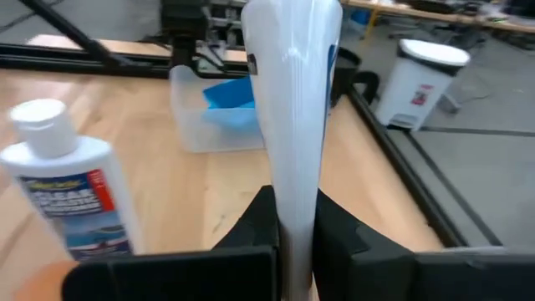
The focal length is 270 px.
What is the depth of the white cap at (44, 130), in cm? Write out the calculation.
Physical span: about 3.6 cm
Edge pixels: (33, 100), (55, 157)
Span in pixels = sqrt((55 - 33)^2 + (157 - 100)^2) = 61 px
Distance = focal length * physical span / span in pixels = 270 * 3.6 / 61 = 15.9 cm
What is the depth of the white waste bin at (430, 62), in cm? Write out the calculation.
Physical span: about 62.5 cm
Edge pixels: (407, 127), (436, 44)
Span in pixels = sqrt((436 - 407)^2 + (127 - 44)^2) = 88 px
Distance = focal length * physical span / span in pixels = 270 * 62.5 / 88 = 191.8 cm
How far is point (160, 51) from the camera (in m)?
0.656
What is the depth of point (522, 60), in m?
4.032
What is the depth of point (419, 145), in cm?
202.3
